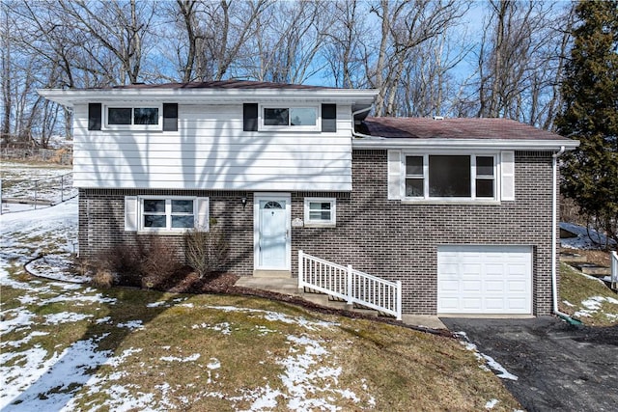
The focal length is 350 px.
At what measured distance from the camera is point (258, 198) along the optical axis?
9.73 metres

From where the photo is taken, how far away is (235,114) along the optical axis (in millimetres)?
9430

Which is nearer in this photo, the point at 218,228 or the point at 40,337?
the point at 40,337

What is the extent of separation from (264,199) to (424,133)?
16.4ft

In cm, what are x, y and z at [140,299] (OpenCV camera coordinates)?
(-357, 198, 739)

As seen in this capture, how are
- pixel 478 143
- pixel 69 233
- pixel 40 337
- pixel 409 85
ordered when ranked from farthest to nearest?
pixel 409 85
pixel 69 233
pixel 478 143
pixel 40 337

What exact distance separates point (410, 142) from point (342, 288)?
168 inches

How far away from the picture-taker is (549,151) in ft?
30.7

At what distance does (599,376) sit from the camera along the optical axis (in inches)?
243

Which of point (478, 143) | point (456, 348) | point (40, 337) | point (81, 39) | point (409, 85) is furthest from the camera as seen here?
point (409, 85)

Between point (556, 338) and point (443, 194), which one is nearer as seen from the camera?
point (556, 338)

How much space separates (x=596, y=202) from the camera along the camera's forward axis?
13.6 meters

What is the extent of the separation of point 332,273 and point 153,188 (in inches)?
214

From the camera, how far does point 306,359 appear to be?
17.6 feet

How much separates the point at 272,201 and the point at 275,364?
5.29m

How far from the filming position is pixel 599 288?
10.9 meters

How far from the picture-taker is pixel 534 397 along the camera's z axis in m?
5.38

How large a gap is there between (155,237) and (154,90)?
13.0 feet

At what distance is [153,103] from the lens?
372 inches

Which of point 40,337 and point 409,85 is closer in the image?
point 40,337

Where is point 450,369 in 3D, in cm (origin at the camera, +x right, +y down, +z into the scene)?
(242, 279, 597)

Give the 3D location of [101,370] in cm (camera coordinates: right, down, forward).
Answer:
(-282, 223, 475)

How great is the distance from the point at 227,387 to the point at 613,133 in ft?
54.5
